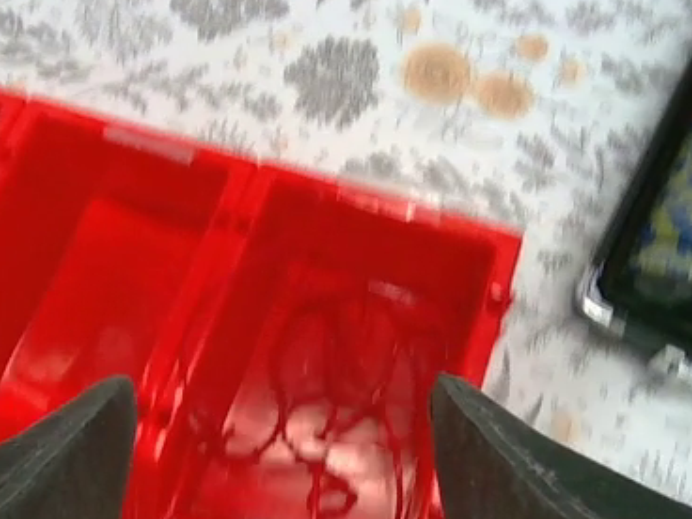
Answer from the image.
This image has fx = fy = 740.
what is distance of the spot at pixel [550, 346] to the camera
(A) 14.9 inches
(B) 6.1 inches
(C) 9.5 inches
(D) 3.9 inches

A

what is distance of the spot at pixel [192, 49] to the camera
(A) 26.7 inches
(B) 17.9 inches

B

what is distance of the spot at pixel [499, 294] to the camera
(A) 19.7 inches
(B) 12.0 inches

B

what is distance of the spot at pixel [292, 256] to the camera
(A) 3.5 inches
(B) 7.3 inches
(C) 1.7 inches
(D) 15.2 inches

D

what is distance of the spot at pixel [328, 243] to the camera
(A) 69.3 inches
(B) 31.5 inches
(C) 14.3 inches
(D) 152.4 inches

C

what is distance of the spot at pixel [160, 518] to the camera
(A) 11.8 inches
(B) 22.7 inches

A

